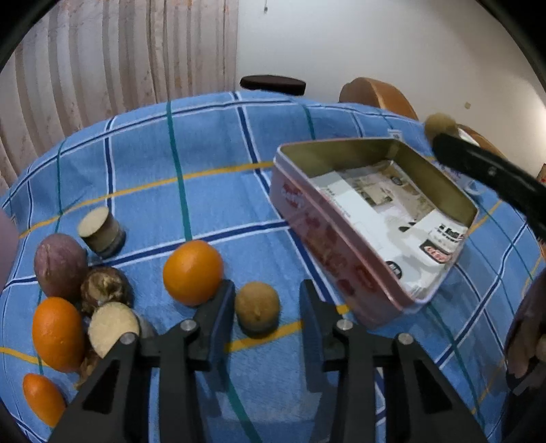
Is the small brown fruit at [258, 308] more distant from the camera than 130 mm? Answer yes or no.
no
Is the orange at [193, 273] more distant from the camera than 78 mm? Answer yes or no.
yes
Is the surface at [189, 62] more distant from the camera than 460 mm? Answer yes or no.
yes
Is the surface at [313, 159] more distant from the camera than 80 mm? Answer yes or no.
yes
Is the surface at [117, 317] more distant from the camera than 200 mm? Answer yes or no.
no
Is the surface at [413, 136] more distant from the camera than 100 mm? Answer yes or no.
yes
